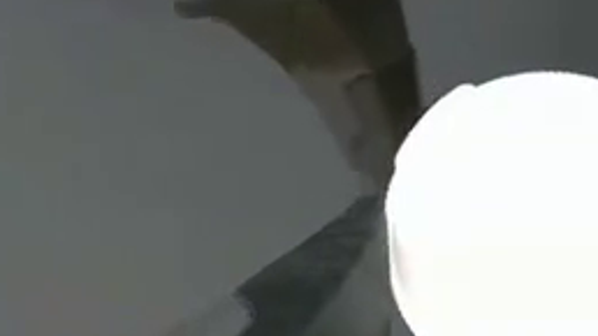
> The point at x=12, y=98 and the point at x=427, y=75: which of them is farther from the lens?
The point at x=12, y=98 is the more distant one.
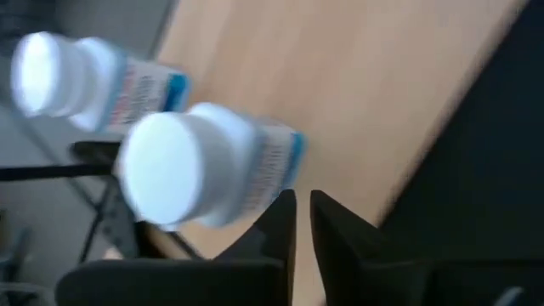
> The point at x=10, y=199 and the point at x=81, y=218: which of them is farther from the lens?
The point at x=10, y=199 is the more distant one.
